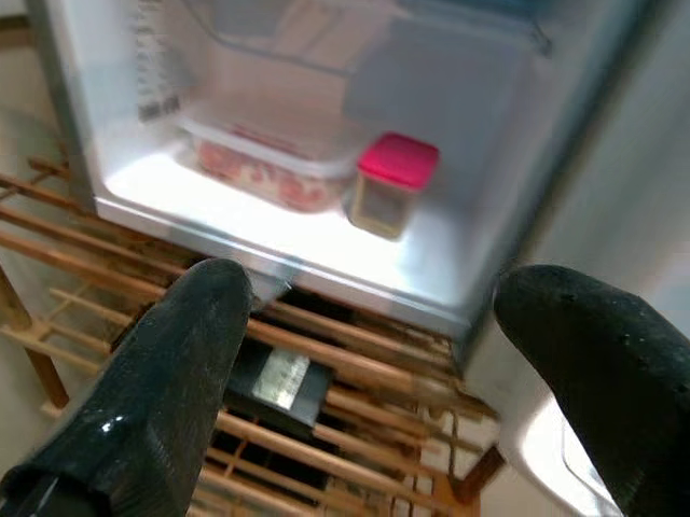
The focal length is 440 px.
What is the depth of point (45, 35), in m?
0.328
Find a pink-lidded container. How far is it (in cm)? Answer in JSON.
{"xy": [396, 167], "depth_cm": 38.4}
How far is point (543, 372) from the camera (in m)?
0.090
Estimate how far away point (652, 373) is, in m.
0.062
